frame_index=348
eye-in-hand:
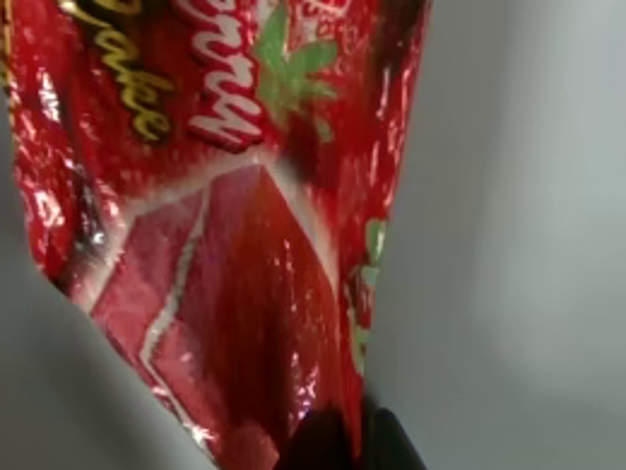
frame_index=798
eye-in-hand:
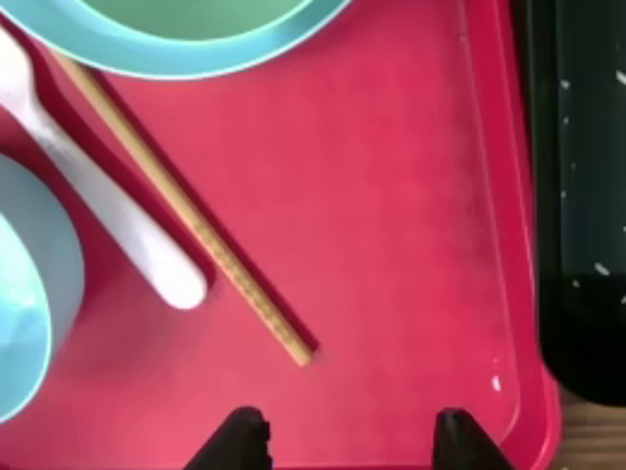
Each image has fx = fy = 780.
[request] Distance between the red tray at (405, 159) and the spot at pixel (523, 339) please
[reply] That's roughly 0.081 m.
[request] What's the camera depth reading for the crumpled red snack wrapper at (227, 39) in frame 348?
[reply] 0.087 m or so.
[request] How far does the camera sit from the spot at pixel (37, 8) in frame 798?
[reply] Depth: 0.283 m.
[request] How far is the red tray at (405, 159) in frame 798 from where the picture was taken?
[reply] About 0.285 m.
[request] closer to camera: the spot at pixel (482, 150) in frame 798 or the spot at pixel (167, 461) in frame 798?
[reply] It's the spot at pixel (482, 150) in frame 798.
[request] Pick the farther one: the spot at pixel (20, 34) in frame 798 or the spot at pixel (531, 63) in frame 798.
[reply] The spot at pixel (20, 34) in frame 798, by depth.
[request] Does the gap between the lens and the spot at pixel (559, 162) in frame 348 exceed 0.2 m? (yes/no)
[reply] no
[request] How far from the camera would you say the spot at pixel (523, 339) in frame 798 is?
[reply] I'd estimate 0.296 m.
